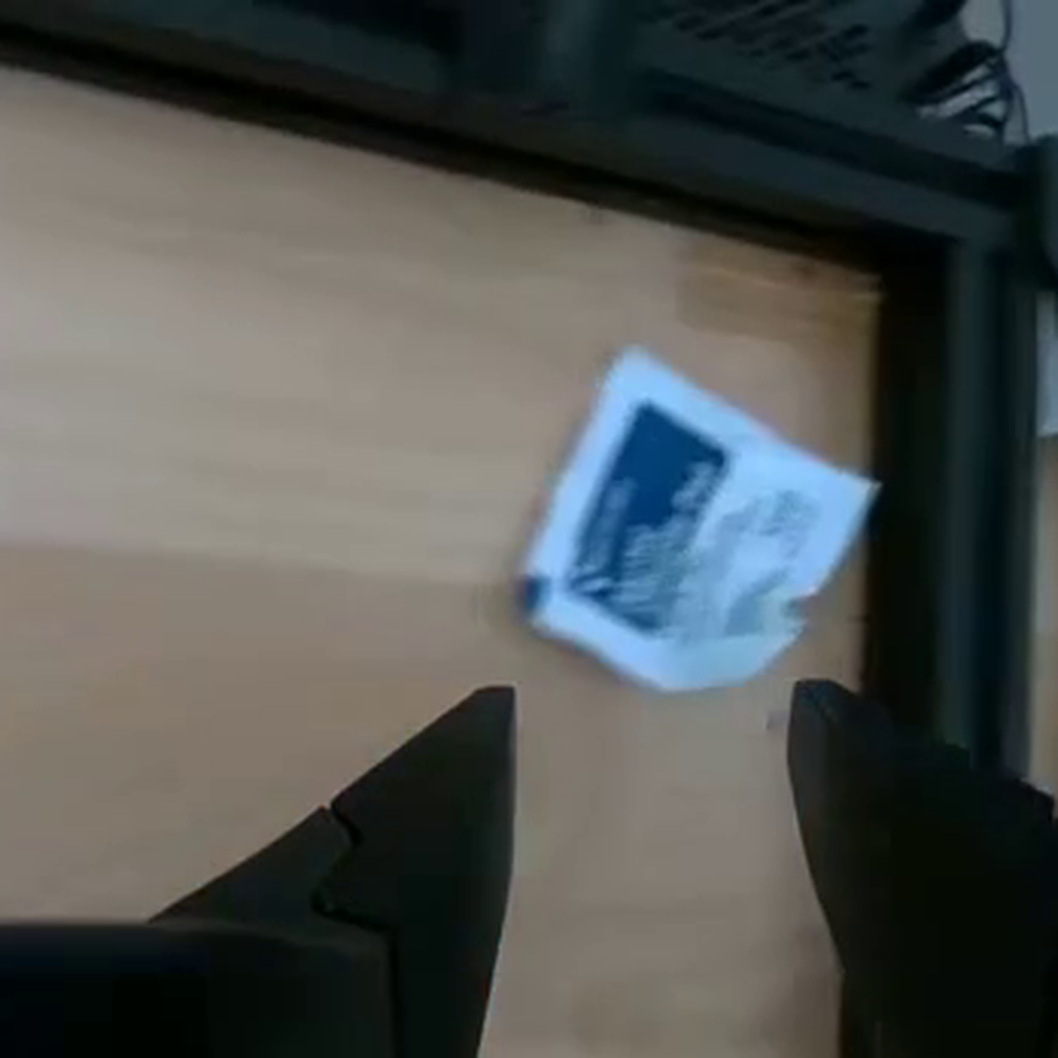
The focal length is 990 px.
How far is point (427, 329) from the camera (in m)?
0.148
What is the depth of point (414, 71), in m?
0.130
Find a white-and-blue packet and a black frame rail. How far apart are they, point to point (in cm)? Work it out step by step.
White-and-blue packet: pixel (688, 563), depth ≈ 15.7 cm
Black frame rail: pixel (962, 579), depth ≈ 16.1 cm
Gap in the image plane ≈ 4.5 cm
Depth gap = 16.1 - 15.7 = 0.4 cm
Total distance = sqrt(gap in the image plane^2 + depth gap^2) = sqrt(4.5^2 + 0.4^2) = 4.5 cm
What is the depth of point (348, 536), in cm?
14.2
